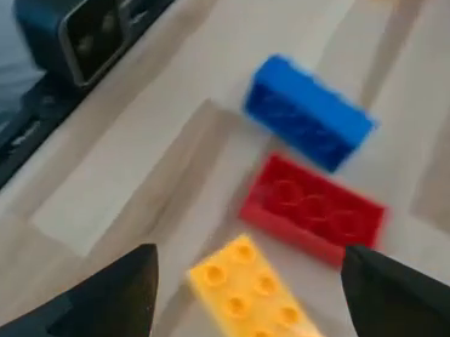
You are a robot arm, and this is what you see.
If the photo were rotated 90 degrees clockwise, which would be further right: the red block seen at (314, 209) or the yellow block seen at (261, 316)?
The red block
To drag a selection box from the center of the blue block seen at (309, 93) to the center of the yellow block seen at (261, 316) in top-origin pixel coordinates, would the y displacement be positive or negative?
Positive
